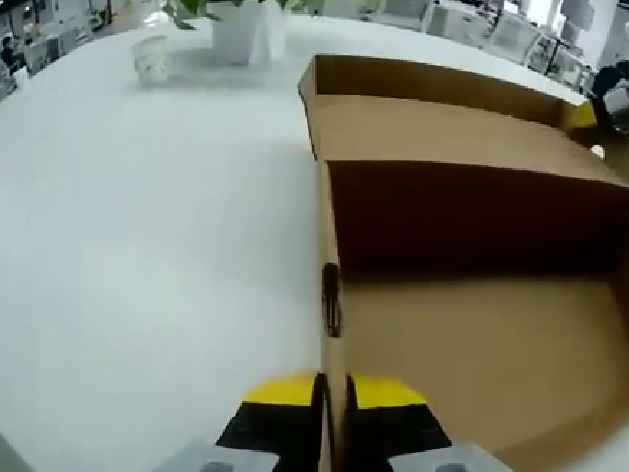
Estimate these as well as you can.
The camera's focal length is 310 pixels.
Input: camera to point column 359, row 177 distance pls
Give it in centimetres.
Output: I'd estimate 15.9 cm.
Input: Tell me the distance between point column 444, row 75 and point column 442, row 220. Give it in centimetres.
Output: Close to 16.3 cm.
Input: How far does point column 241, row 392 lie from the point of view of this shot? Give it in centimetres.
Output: About 15.5 cm.
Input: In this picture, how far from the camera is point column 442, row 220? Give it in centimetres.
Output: Close to 18.0 cm.
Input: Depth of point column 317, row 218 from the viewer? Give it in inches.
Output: Roughly 9.5 in from the viewpoint.
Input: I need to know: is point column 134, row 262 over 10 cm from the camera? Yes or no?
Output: yes
